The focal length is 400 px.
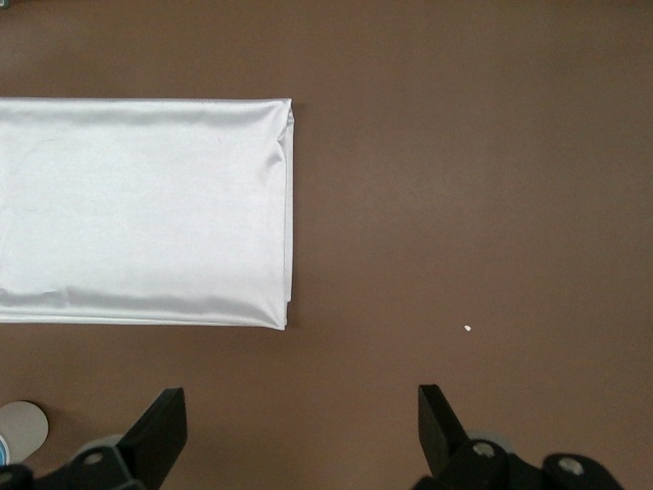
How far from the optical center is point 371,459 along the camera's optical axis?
63.4 cm

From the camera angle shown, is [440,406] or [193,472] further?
[193,472]

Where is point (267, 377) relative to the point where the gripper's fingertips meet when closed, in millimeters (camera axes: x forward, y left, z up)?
(466, 87, -149)

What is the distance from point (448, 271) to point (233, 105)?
41.7 centimetres

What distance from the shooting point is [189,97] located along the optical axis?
1.997 feet

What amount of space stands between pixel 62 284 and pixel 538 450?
80.1 cm

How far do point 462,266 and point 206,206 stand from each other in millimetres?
409

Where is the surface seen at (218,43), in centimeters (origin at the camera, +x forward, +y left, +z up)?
(60.4, 16.9, 31.3)

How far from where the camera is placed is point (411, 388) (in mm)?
626

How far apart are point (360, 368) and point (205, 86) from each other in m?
0.503

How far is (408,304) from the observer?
0.619 metres

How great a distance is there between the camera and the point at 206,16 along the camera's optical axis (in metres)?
0.602

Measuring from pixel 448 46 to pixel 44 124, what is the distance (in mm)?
636

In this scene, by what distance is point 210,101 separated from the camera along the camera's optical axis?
603mm

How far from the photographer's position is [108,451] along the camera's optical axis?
0.108m

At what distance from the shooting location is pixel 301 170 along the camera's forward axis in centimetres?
61.2

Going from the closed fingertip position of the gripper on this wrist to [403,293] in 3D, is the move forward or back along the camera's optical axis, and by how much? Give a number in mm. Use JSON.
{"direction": "forward", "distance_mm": 454}

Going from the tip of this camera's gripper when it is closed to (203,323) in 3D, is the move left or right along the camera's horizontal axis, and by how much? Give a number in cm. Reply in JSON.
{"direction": "left", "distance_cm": 18.4}

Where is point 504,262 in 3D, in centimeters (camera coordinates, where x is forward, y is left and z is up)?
(61.2, -27.3, -2.5)

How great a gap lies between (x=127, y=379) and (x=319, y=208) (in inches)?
16.40

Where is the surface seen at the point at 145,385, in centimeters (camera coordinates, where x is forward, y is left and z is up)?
(63.5, 29.7, -22.5)

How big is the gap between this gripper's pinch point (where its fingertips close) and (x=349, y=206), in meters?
0.467

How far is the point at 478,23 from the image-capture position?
594 millimetres

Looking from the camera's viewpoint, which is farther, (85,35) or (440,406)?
(85,35)
